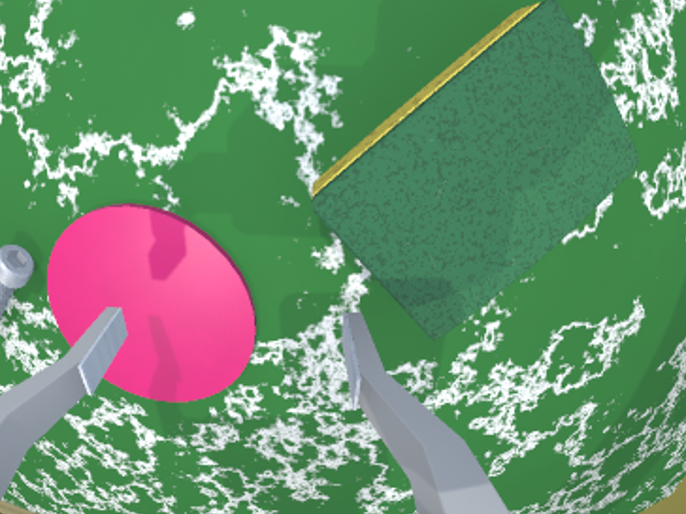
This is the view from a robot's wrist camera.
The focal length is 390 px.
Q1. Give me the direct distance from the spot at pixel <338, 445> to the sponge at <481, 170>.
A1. Approximately 5.9 in.

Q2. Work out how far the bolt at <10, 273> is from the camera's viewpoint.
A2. I'd estimate 4.7 in.

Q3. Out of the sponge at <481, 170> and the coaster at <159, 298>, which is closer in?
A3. The nearer one is the sponge.

